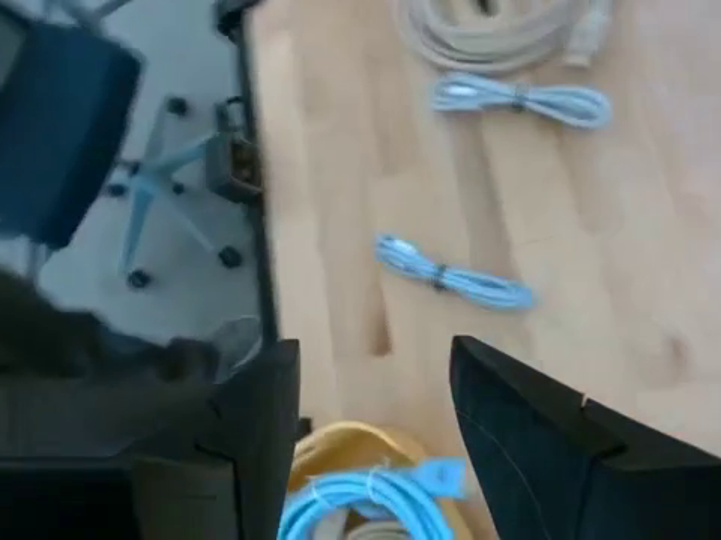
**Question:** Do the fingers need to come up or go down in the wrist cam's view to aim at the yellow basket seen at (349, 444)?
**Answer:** Down.

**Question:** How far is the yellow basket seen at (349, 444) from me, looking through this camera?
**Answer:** About 288 millimetres.

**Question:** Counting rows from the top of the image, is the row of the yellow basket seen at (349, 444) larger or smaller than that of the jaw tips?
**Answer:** Larger.

